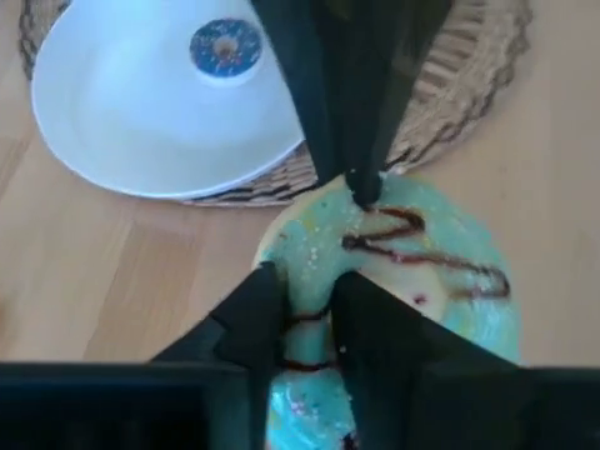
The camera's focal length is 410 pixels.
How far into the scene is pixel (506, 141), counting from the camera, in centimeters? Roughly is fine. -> 26 cm
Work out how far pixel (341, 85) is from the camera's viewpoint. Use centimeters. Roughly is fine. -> 10 cm
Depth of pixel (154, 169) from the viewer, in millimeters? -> 233 mm
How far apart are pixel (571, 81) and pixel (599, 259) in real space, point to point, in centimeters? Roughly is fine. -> 12 cm
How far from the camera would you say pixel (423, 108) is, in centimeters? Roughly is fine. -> 26 cm
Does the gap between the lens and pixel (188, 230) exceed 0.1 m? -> yes
